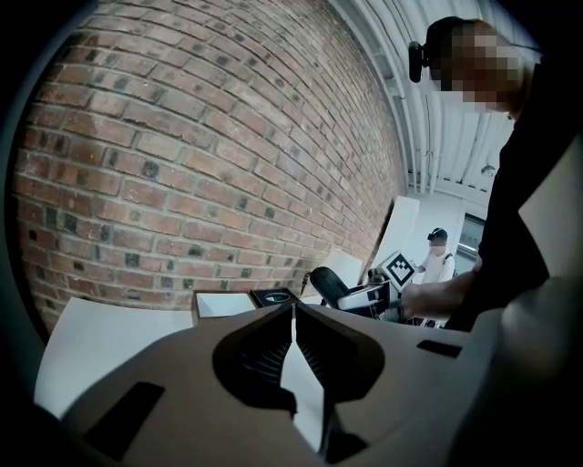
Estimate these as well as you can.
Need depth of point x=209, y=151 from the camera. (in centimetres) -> The camera is 29.7 cm from point x=209, y=151.
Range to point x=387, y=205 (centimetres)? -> Estimated at 139.8 cm.
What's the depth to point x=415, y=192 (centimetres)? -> Somewhere near 198.0 cm.
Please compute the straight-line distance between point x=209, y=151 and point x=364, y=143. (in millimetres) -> About 890 mm apart.
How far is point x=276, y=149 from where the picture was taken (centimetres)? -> 41.1 cm.
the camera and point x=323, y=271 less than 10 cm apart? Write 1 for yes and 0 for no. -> 0
